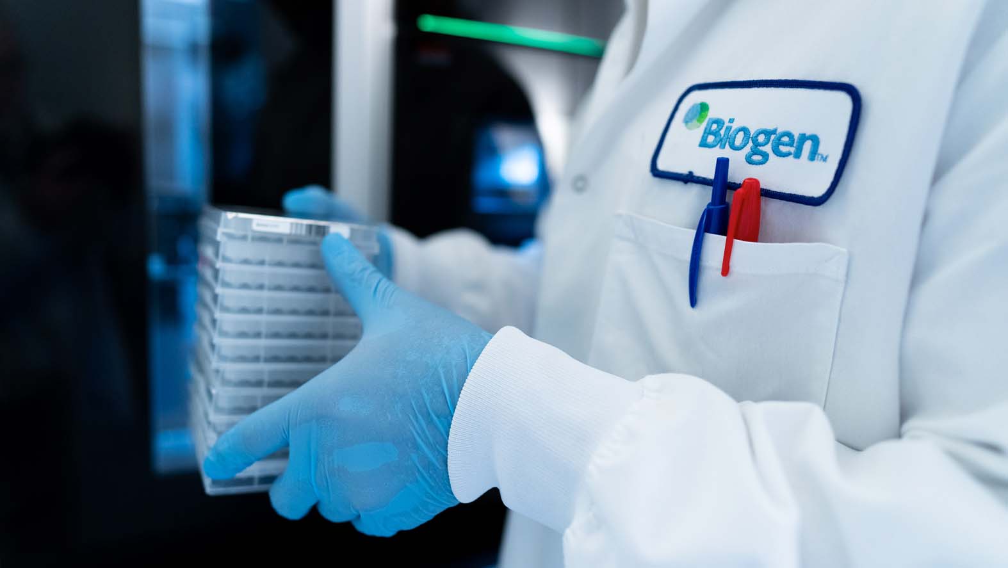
In this picture, how far from the camera is the clear plastic well plate seen at 274,237, in cm? Round it. 39 centimeters.
What is the distance between the camera and the blue nitrile glove seen at 367,412, in cm? Round it. 36 centimeters.
Tell me how far it is between the clear plastic well plate seen at 274,237 and the white knit cuff seen at 530,426. [cm] Round it. 17 centimeters.
